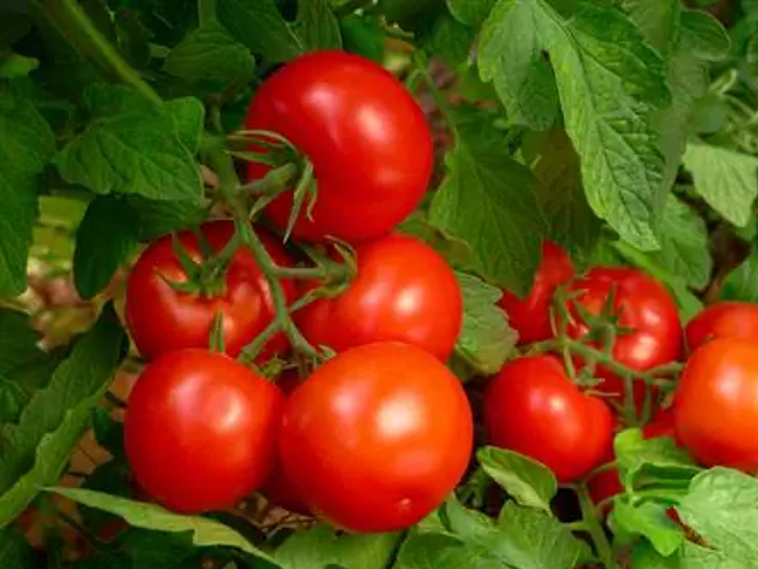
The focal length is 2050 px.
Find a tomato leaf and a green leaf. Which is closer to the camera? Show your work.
Tomato leaf: at (165, 521), depth ≈ 74.4 cm
Green leaf: at (490, 212), depth ≈ 87.7 cm
Comparison: 74.4 < 87.7
Closer: tomato leaf
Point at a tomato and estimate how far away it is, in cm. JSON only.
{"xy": [377, 437], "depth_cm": 73.6}
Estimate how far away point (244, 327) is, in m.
0.79
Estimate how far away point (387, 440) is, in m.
0.74
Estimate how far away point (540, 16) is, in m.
0.79
